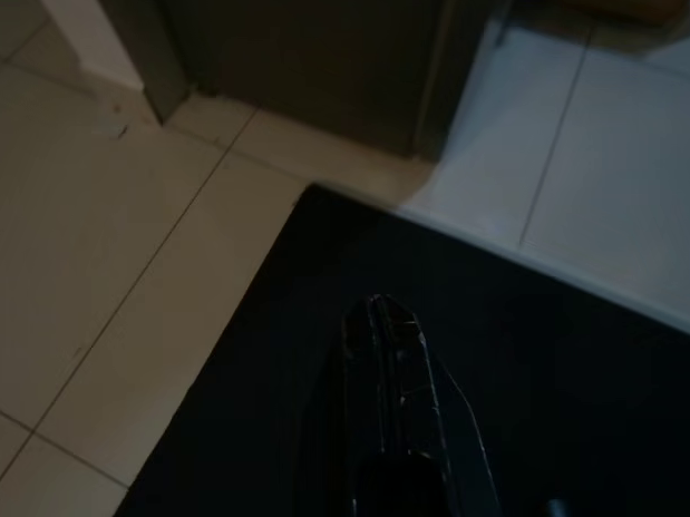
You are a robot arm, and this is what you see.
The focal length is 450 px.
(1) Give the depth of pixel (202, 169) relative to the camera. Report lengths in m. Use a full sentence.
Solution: Pixel (202, 169) appears at a camera distance of 0.865 m.
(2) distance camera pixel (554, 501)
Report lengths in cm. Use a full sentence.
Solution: Pixel (554, 501) has a depth from the camera of 57.8 cm.
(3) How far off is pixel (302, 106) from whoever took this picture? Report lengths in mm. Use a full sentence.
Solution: The camera sees pixel (302, 106) at a depth of 838 mm.
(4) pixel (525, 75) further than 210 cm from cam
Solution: No
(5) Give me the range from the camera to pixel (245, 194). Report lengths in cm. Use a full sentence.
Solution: From where the picture was taken, pixel (245, 194) is about 84.2 cm away.
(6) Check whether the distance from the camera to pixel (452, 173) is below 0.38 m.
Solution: No
